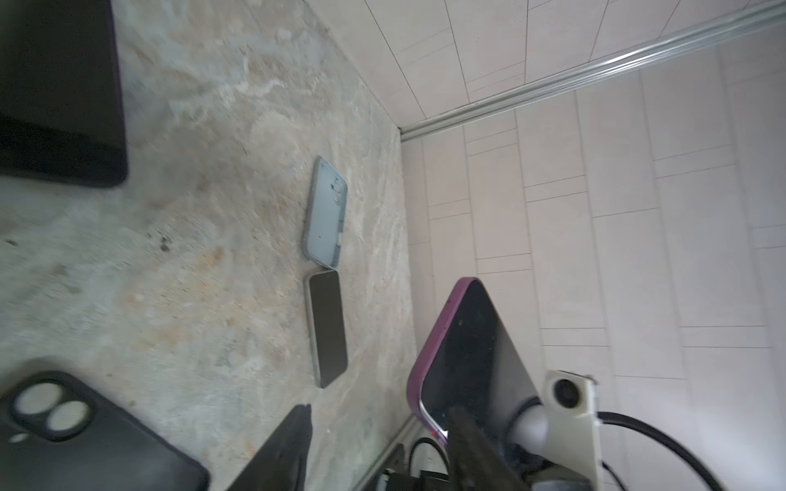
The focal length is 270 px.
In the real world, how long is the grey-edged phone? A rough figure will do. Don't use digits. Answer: fourteen centimetres
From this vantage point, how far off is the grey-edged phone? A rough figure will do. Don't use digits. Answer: thirty-eight centimetres
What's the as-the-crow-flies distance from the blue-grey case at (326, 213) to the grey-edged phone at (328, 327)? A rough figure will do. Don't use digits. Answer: sixteen centimetres
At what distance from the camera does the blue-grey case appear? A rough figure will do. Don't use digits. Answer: forty-one centimetres
